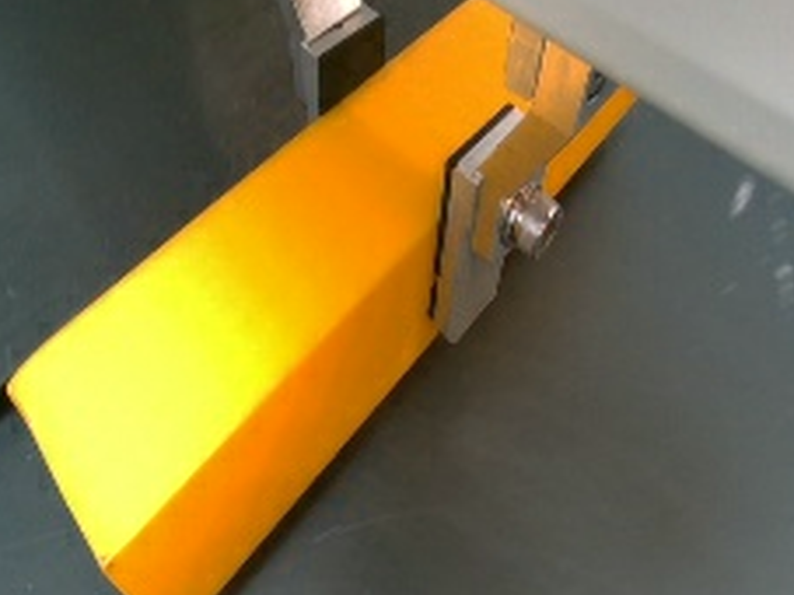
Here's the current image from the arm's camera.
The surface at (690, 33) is 9.8 cm above the table.
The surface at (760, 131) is 9.4 cm above the table.
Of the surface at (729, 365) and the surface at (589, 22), the surface at (729, 365) is lower.
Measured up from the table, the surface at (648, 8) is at 9.8 cm.
